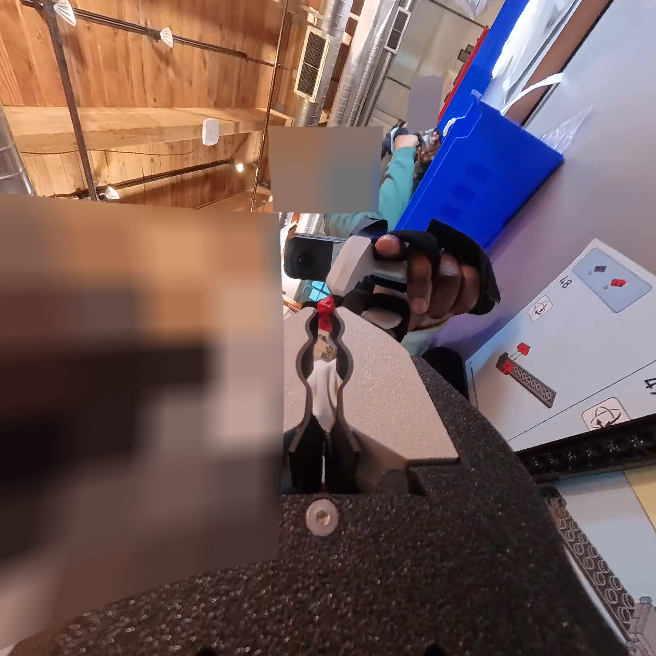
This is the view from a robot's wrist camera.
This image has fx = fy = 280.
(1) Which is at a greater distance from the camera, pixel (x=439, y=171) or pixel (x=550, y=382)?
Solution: Pixel (x=439, y=171)
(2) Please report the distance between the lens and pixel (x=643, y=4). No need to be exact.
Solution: 28 centimeters
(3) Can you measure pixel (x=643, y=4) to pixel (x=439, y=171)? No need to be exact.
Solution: 26 centimeters
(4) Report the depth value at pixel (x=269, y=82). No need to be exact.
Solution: 418 centimeters
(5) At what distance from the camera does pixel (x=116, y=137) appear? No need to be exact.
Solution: 221 centimeters
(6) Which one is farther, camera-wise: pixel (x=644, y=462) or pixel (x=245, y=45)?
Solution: Pixel (x=245, y=45)
